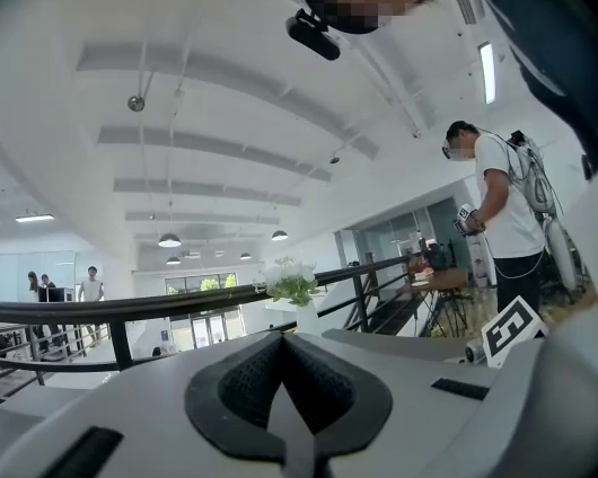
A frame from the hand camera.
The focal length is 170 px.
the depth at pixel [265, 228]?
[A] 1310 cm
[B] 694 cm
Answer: B
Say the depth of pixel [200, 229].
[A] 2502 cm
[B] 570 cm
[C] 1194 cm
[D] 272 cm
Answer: B
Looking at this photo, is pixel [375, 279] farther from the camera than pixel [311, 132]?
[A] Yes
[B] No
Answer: A
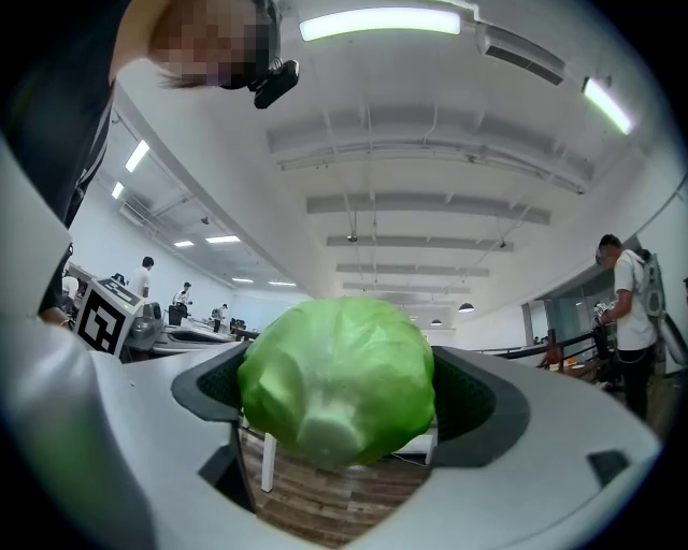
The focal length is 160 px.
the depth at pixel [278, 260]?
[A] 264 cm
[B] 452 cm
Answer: A
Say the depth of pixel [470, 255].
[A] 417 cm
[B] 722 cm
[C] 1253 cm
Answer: A
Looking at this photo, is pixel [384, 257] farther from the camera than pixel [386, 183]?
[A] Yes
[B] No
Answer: A
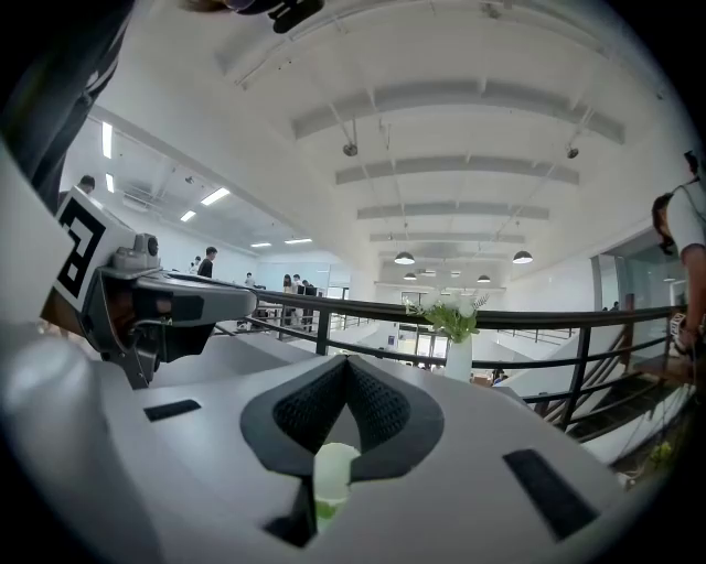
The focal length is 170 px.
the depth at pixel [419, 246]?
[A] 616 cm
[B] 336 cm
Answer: A
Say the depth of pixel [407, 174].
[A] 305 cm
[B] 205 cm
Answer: A
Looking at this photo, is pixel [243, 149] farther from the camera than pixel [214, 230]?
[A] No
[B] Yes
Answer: A
